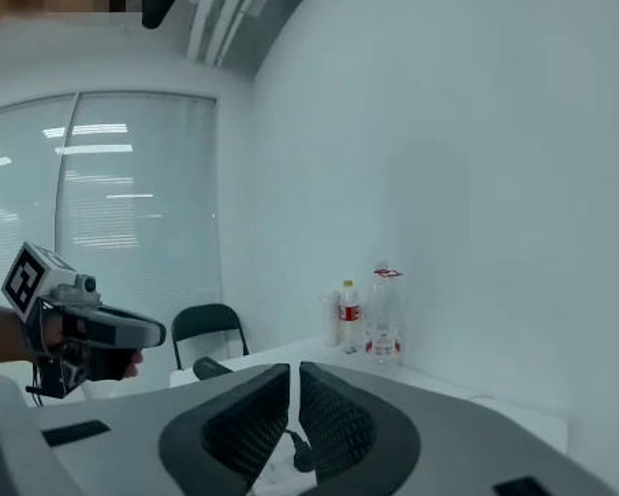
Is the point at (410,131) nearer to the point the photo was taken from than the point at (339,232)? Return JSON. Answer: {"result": true}
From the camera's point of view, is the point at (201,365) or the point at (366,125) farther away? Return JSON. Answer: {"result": "point at (366,125)"}
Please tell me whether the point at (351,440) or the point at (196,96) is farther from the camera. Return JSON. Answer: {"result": "point at (196,96)"}
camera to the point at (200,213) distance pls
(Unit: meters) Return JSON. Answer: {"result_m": 1.319}
